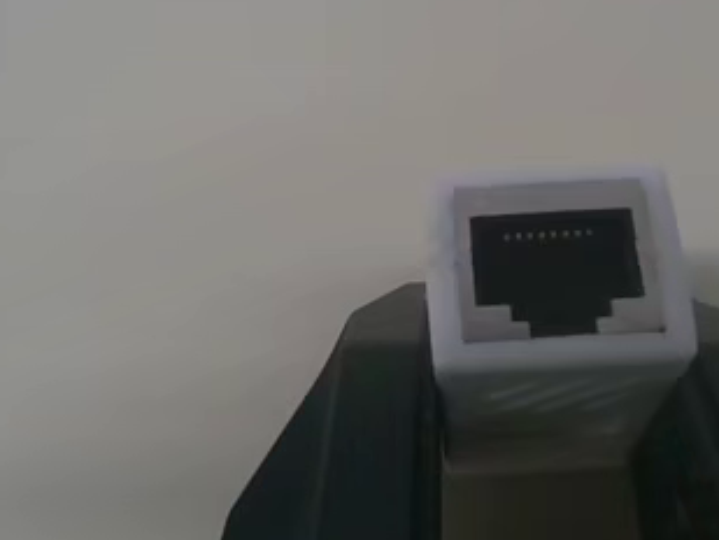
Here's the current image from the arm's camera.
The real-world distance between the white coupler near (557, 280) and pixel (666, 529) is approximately 2.3 cm.
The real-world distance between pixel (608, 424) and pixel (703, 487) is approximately 1.5 cm.
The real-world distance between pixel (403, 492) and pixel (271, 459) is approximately 1.0 cm.
